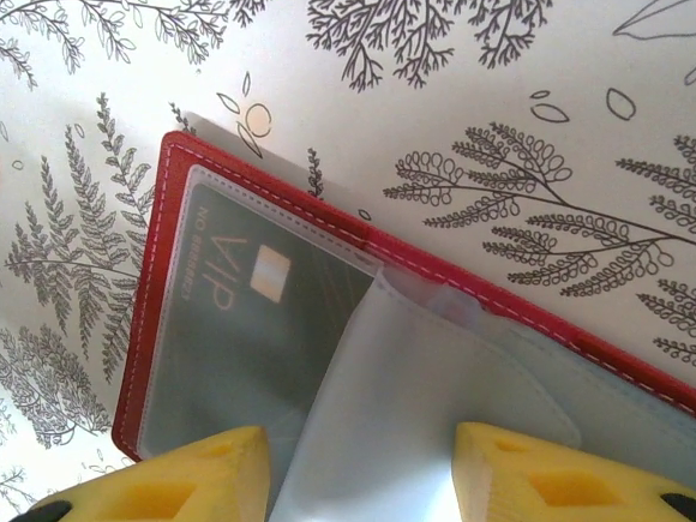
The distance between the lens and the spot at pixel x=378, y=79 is 3.6 inches.
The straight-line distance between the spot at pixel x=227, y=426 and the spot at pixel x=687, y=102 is 4.7 inches.
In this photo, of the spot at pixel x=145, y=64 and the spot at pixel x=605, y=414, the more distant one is the spot at pixel x=145, y=64.
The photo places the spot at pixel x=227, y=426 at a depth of 4.9 inches.
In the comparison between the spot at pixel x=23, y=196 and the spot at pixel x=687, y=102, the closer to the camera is the spot at pixel x=687, y=102.
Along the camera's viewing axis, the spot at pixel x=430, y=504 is 3.8 inches out.
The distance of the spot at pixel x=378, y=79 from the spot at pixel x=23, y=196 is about 5.5 inches.
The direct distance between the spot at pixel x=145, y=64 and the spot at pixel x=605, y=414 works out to 5.1 inches.
